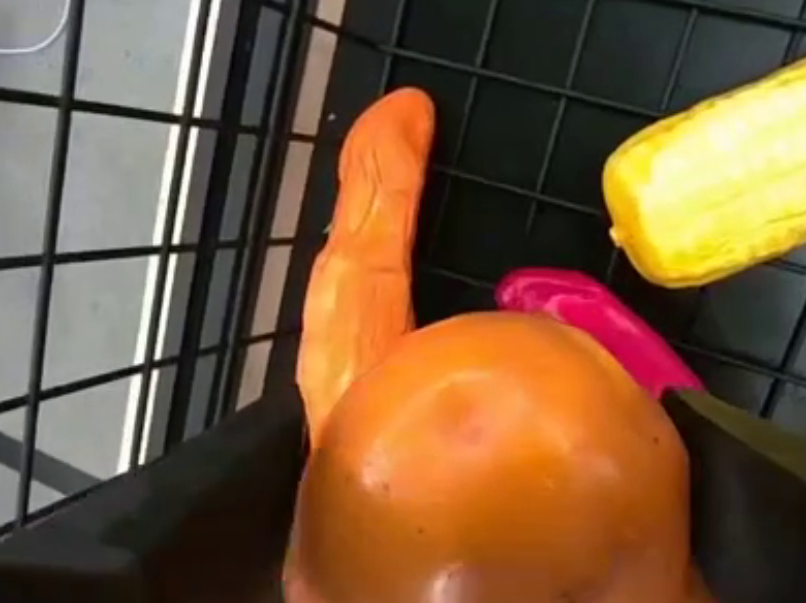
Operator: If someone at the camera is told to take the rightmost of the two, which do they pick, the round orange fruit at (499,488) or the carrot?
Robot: the round orange fruit
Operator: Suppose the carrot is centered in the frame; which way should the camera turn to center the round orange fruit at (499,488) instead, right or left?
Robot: right
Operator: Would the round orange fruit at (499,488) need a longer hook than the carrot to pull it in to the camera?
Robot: no
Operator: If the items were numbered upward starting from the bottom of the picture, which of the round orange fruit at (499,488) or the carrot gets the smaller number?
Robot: the round orange fruit
